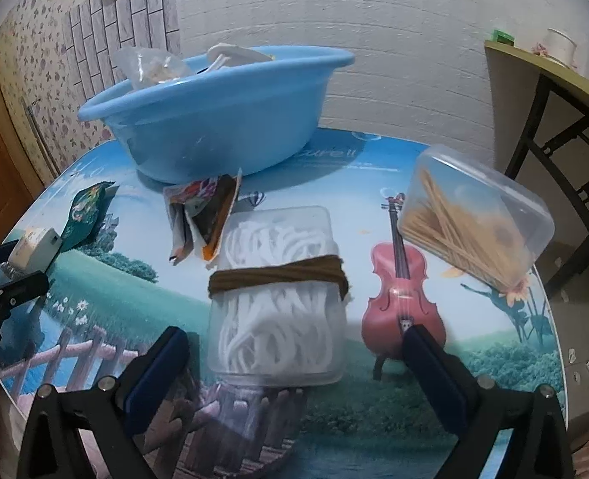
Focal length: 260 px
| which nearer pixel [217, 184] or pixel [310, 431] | pixel [310, 431] |
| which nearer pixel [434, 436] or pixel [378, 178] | pixel [434, 436] |
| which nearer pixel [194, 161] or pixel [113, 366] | pixel [113, 366] |
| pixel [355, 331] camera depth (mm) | 115 |
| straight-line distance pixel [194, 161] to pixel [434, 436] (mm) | 214 |
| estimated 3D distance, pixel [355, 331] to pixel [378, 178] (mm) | 140 |
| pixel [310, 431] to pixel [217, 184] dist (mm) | 141 |
